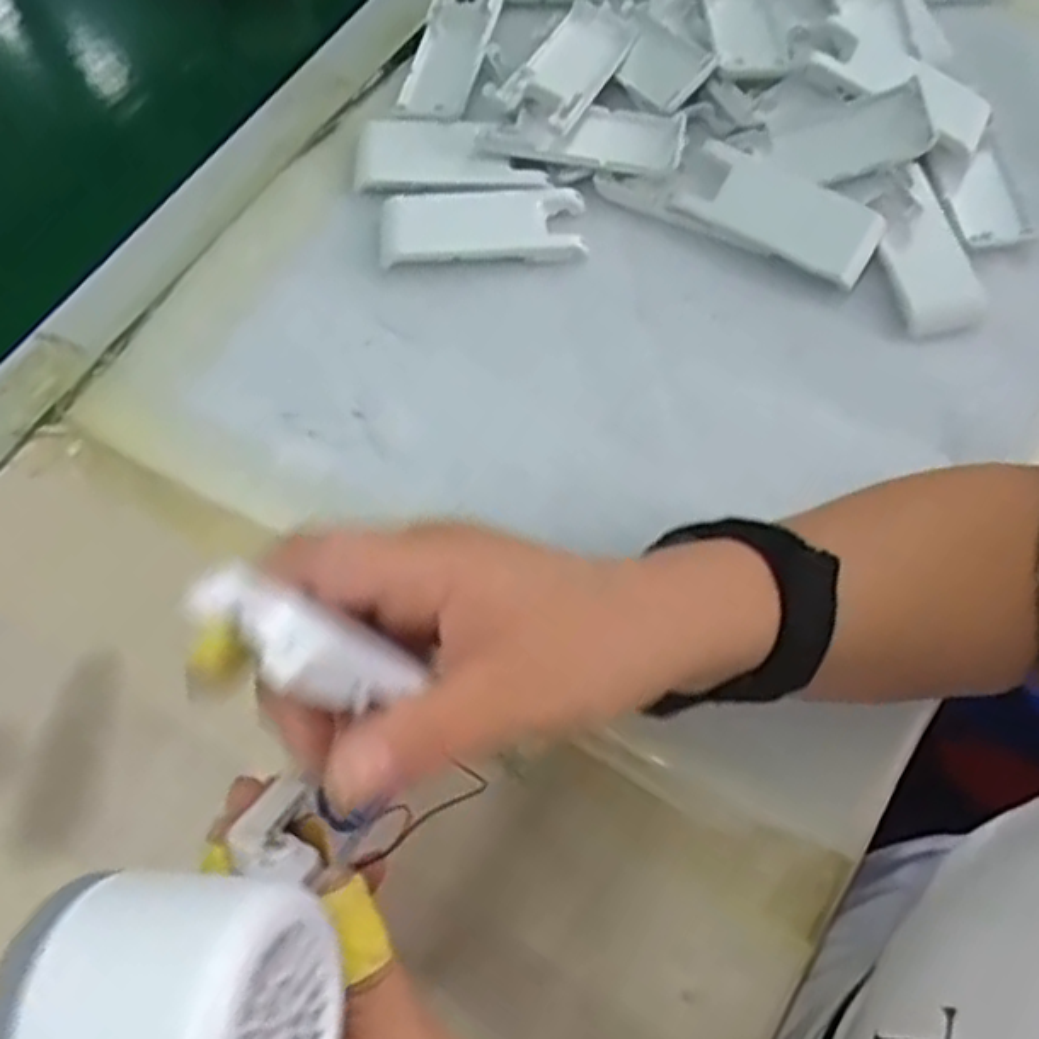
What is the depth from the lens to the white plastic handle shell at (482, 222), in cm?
52.0
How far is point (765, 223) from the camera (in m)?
0.51
